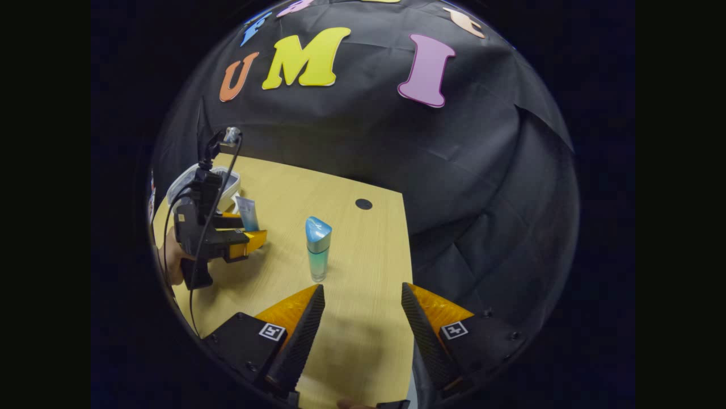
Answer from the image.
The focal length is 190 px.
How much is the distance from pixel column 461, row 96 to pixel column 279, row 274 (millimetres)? 797 millimetres
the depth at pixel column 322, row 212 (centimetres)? 53.0 centimetres
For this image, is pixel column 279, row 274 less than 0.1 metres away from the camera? Nope
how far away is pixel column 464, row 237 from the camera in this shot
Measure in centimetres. 84.9 centimetres
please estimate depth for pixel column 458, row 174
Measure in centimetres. 64.4 centimetres
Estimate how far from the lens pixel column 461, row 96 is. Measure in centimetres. 43.1 centimetres
